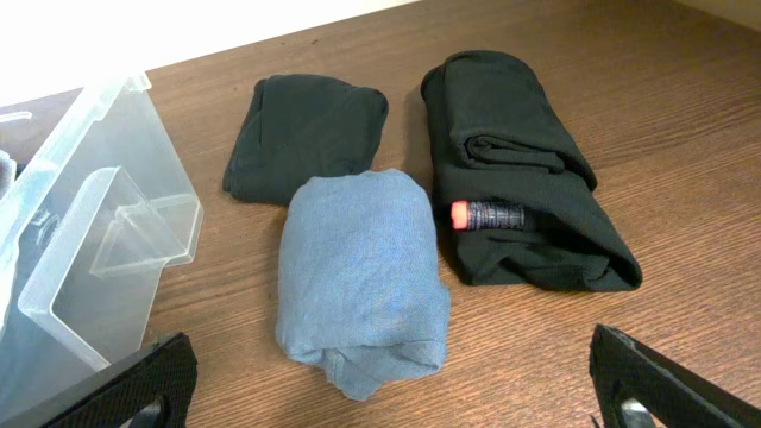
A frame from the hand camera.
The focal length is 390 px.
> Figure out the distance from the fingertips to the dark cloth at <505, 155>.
Something like 0.200 m.
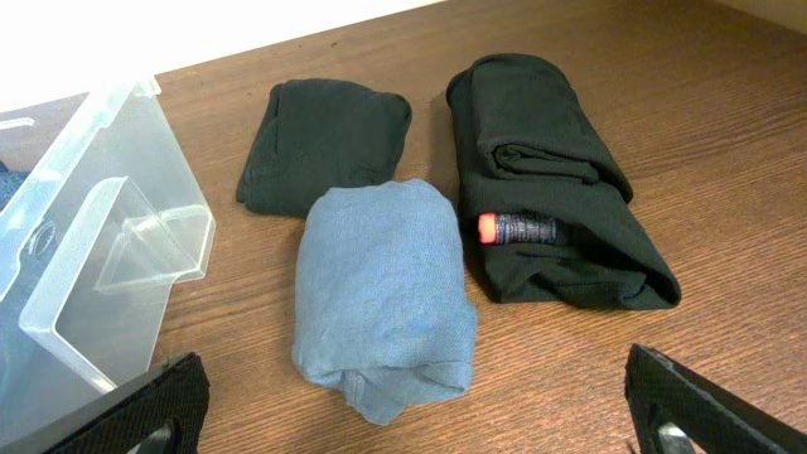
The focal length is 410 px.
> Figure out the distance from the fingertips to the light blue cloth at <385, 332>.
Something like 0.090 m.
